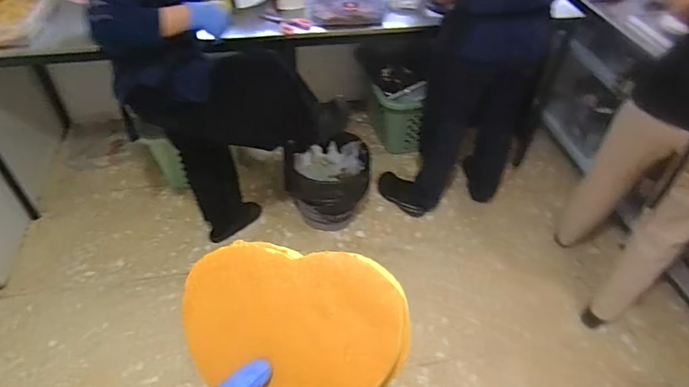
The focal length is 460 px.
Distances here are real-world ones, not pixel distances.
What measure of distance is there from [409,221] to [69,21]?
1.42 metres

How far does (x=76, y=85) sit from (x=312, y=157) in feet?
4.25

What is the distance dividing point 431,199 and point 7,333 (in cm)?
152.9

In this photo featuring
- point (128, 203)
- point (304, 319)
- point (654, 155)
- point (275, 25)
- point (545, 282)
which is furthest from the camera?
point (128, 203)

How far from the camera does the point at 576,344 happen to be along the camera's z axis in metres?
1.57

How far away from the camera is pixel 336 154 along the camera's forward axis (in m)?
1.80

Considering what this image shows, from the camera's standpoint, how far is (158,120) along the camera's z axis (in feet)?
5.38

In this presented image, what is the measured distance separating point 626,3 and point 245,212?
5.696 ft

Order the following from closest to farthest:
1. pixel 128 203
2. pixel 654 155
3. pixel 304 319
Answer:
pixel 304 319, pixel 654 155, pixel 128 203

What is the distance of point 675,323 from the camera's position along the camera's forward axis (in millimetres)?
1591

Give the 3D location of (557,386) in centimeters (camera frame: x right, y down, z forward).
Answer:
(68.4, 61.9, 148.9)

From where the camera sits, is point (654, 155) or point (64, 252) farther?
point (64, 252)

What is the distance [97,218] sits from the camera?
1918 millimetres

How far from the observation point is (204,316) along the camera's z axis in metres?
0.34

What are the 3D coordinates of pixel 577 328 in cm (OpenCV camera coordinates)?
(80.6, 46.9, 160.9)

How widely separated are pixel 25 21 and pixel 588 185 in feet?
6.19

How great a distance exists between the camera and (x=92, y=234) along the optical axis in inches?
73.10

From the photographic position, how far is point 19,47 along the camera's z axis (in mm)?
1442

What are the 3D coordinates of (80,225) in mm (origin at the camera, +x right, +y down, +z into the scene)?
(-1074, 131, 1890)

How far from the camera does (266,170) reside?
2.11 metres

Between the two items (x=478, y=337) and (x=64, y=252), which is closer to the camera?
(x=478, y=337)

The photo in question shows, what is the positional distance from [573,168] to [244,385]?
85.19 inches
